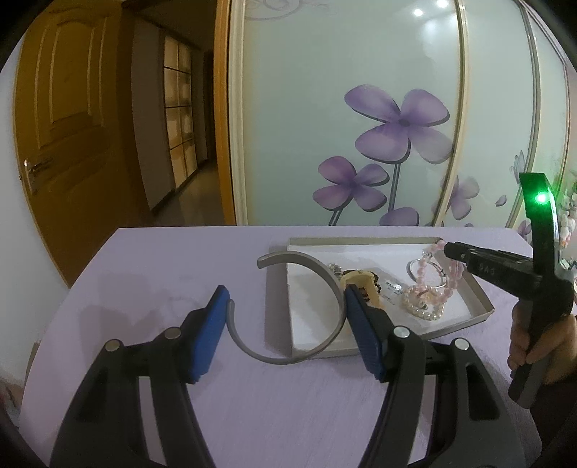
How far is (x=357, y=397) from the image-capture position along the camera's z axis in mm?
163

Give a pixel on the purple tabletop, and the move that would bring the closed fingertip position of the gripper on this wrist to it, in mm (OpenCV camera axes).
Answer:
(162, 259), offset (-207, 6, 195)

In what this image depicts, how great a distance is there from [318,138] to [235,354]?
0.624 metres

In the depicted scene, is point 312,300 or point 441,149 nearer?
point 312,300

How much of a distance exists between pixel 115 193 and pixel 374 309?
1.607 m

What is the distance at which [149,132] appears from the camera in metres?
1.609

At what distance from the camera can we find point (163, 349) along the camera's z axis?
0.062m

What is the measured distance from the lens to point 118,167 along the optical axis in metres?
1.126

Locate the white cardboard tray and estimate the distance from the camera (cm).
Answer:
[309, 300], 27.1 cm

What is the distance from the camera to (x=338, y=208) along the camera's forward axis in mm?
778

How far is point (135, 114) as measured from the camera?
129.6 centimetres

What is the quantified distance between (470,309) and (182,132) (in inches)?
123.45

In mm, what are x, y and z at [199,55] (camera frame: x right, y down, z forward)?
(-1313, -2683, 2279)

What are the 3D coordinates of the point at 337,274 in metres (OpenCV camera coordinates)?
(0.070, 0.056, 0.305)

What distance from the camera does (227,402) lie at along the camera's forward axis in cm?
15.8

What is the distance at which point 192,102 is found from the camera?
2.655 m

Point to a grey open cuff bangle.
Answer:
(326,274)

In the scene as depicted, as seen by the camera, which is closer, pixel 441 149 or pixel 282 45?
pixel 282 45

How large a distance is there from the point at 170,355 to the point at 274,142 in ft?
2.176

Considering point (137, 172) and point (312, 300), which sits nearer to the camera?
point (312, 300)
